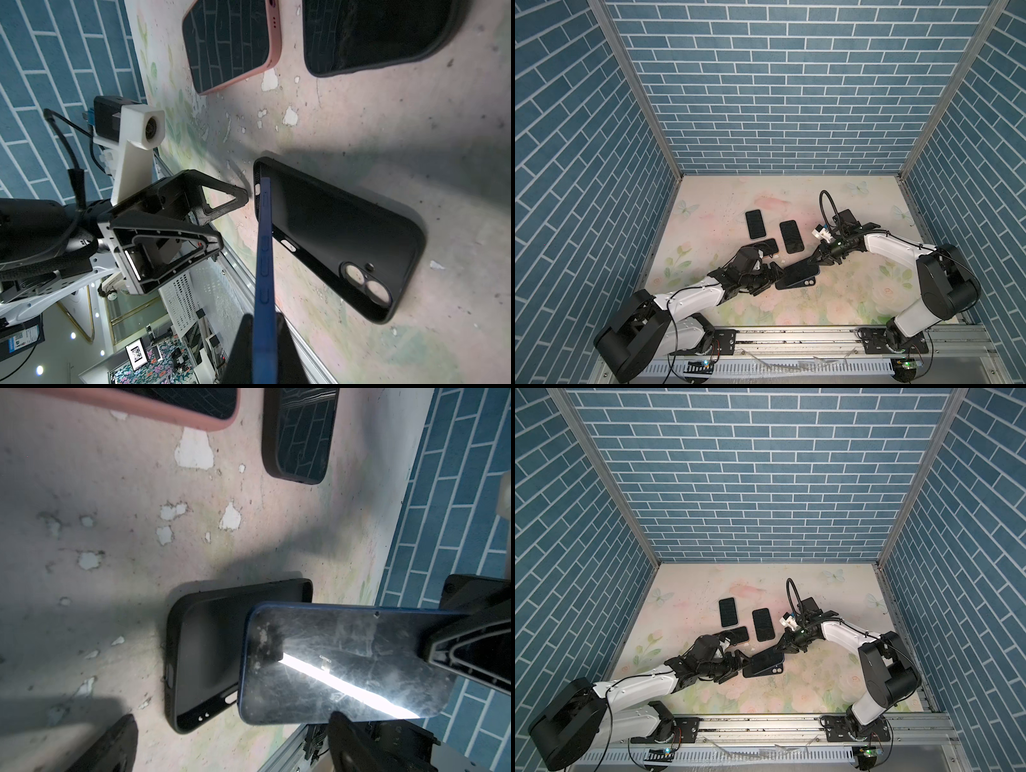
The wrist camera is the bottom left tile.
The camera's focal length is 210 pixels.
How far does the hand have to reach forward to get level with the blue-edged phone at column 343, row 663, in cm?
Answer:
3.9 cm
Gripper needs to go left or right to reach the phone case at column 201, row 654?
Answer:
Left
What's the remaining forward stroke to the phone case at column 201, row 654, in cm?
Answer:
3.4 cm
